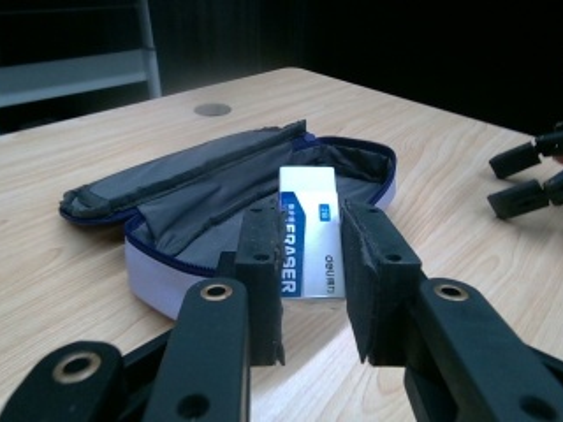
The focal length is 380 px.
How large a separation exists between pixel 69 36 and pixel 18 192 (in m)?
1.819

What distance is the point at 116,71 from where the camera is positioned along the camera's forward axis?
1697 mm

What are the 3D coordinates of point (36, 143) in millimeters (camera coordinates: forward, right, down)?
(411, -269, -74)

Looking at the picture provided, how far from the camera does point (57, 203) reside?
0.321 metres

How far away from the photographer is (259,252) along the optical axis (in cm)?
7.8

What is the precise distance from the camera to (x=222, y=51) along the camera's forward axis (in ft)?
6.600

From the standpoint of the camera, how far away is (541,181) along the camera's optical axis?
38.7cm

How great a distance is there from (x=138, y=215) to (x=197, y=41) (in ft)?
6.439

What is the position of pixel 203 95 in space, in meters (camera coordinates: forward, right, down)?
(0.559, -0.115, -0.169)

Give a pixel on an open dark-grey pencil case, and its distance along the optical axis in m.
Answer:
(190, 192), 0.286 m

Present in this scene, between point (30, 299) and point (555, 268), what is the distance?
0.364m

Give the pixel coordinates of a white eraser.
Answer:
(308, 229)

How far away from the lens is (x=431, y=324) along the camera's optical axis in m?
0.064

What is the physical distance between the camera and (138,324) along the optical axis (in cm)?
22.5

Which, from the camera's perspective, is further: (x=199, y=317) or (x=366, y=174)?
(x=366, y=174)

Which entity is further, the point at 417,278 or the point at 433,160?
the point at 433,160

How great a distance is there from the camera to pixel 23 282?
9.69 inches

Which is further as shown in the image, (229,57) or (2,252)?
(229,57)

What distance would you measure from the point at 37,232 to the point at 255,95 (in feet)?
1.213
